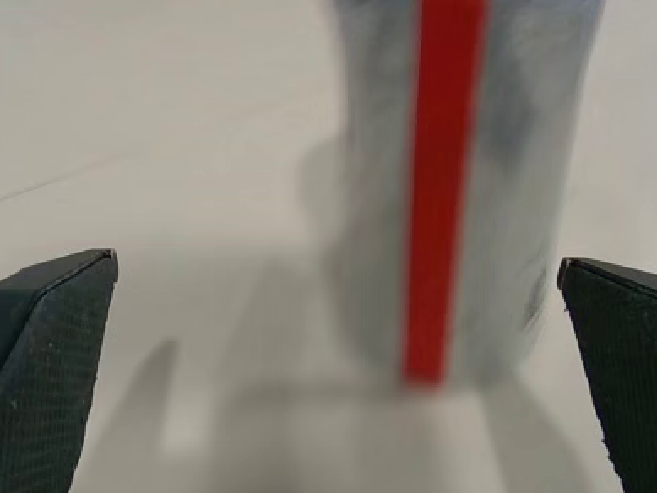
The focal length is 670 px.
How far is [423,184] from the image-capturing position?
111 millimetres

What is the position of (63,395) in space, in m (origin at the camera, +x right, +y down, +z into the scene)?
(-0.032, 0.018, 0.078)

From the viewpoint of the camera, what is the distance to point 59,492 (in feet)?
0.253

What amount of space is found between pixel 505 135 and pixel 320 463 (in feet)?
0.229

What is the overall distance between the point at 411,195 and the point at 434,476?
0.053 meters

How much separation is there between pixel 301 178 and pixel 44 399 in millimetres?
141

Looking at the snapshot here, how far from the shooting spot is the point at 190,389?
0.145 meters

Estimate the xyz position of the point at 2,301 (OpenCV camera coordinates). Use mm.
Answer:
(-37, 6, 74)

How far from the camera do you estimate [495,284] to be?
0.128m

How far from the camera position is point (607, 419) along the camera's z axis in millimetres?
93

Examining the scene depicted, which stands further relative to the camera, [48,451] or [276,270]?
[276,270]

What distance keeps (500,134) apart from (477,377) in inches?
2.23

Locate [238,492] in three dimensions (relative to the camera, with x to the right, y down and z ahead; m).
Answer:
(-0.017, 0.046, 0.126)

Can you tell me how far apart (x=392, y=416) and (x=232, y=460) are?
3.3cm

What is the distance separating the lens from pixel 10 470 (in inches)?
2.55

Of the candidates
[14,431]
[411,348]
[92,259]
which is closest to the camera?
[14,431]

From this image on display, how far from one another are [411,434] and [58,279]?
7.7cm

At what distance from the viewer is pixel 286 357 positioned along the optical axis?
0.149m

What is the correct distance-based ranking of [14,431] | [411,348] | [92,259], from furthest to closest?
[411,348] → [92,259] → [14,431]

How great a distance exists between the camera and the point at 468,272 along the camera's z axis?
0.124 metres

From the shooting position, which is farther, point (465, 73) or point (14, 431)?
point (465, 73)

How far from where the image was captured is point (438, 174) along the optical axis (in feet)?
0.358

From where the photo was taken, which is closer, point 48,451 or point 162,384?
point 48,451
